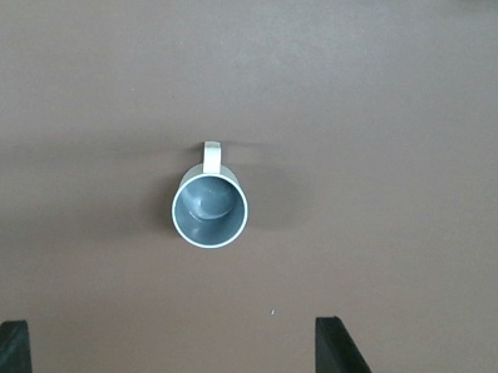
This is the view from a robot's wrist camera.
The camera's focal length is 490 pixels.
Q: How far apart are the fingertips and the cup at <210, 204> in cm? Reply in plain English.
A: About 44.0 centimeters straight-line.
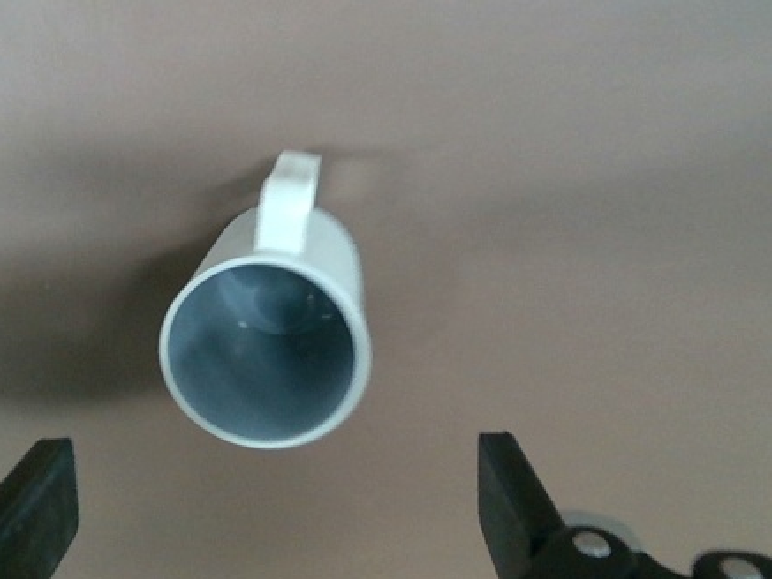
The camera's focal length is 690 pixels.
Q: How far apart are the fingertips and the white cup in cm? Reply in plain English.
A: About 17.3 centimeters straight-line.
